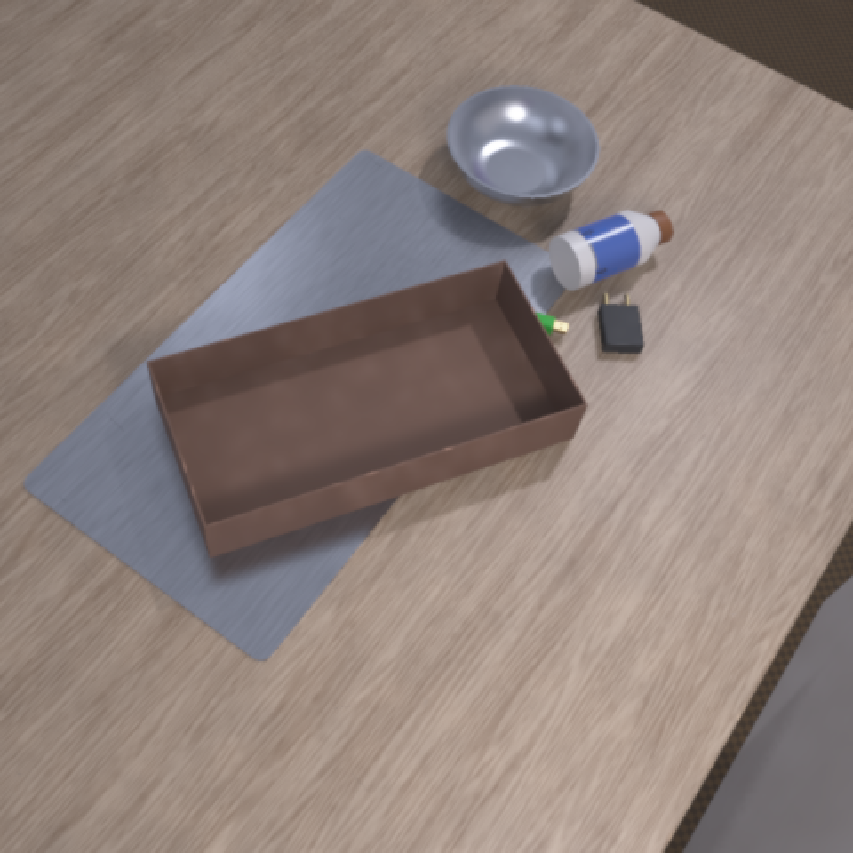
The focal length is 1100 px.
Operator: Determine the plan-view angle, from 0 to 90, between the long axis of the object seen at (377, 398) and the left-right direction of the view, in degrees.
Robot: 23 degrees
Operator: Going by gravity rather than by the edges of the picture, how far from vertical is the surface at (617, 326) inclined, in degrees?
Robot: 90 degrees
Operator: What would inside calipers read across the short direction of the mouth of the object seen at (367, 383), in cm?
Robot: 15 cm
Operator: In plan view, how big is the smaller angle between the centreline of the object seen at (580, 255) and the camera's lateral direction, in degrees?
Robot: 28 degrees
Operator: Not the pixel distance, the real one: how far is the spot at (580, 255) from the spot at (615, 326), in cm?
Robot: 7 cm
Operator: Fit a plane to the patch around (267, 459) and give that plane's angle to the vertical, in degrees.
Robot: 90 degrees
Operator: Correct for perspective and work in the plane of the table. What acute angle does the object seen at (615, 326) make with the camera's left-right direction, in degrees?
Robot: 89 degrees
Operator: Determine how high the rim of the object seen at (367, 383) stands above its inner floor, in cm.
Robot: 5 cm
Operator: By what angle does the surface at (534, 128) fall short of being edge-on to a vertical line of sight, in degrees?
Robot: 48 degrees
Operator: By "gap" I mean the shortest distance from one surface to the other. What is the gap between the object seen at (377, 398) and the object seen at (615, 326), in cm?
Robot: 6 cm
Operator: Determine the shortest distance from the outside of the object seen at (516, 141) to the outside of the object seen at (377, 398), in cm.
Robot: 8 cm
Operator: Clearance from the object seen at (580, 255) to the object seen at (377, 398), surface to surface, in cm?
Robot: 6 cm
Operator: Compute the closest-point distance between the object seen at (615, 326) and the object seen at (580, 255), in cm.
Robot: 1 cm
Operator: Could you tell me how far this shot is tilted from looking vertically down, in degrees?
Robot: 31 degrees
